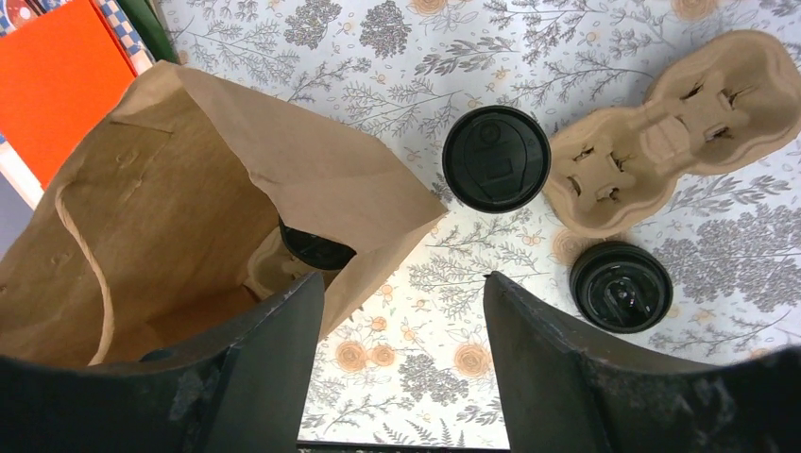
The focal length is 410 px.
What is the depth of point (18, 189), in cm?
54.7
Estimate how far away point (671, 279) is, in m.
0.42
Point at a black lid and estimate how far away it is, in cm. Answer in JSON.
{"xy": [496, 153], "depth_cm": 32.8}
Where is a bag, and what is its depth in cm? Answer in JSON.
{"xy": [207, 158], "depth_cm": 28.1}
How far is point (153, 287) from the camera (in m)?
0.34
